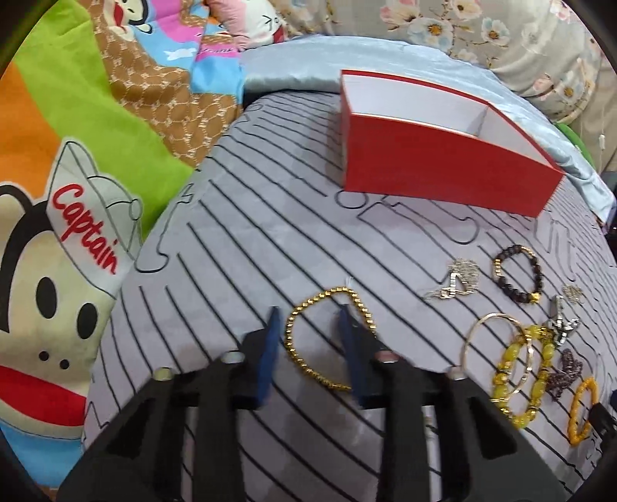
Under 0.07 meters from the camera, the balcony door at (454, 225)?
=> I can't answer that: there isn't a balcony door in the photo.
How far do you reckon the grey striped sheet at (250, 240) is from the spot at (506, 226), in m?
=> About 0.220 meters.
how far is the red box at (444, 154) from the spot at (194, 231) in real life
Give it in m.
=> About 0.189 meters.
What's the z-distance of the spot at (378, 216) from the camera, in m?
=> About 0.166 meters.
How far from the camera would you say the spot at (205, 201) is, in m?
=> About 0.176 meters.
